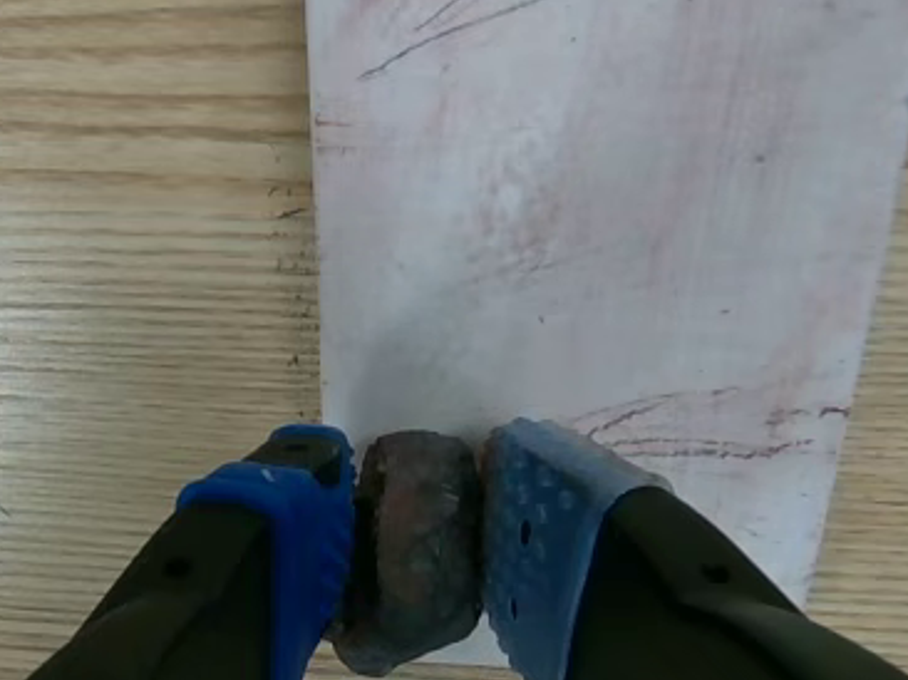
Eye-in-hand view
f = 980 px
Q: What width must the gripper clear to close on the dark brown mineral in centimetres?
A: 1.7 centimetres wide.
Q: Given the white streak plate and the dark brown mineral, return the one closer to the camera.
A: That would be the white streak plate.
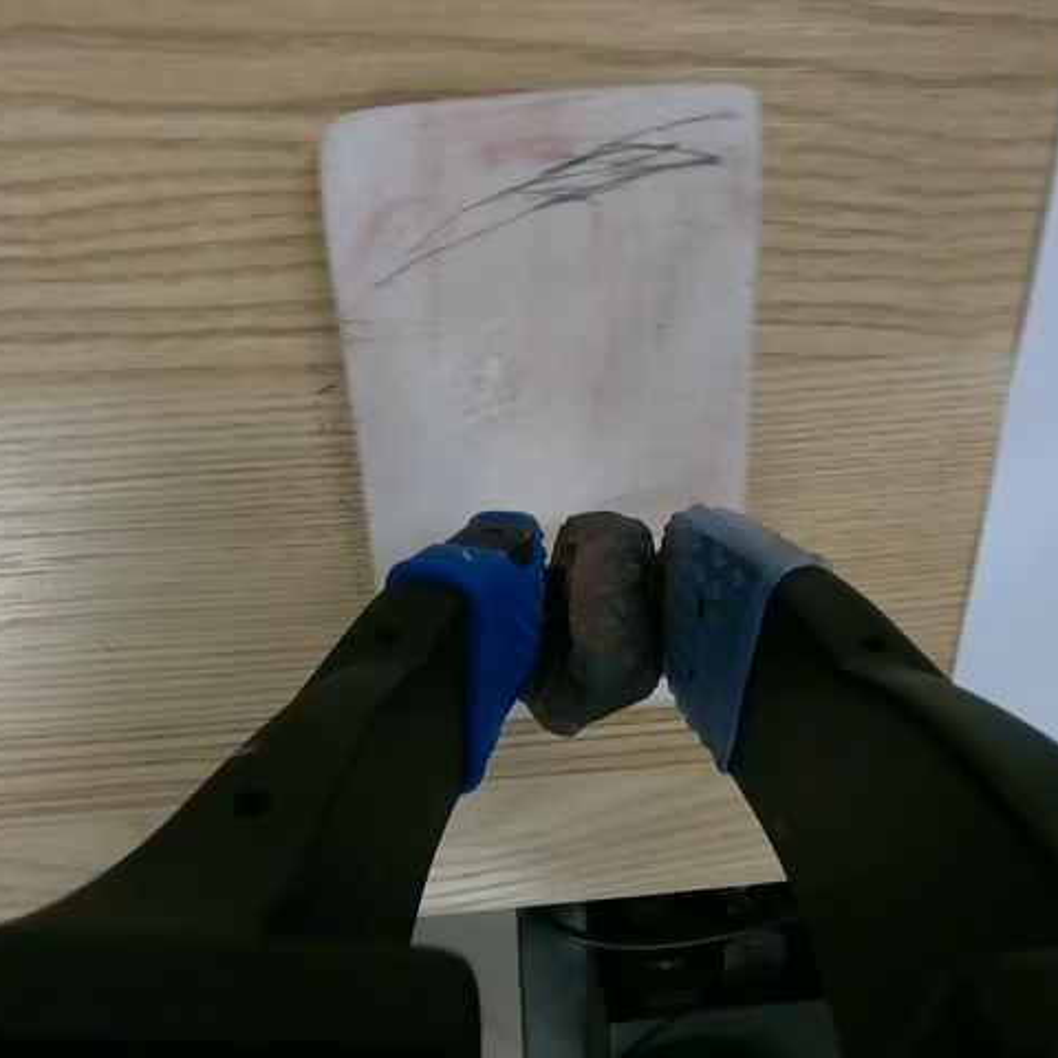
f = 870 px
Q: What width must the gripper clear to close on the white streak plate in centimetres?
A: 5.7 centimetres wide.
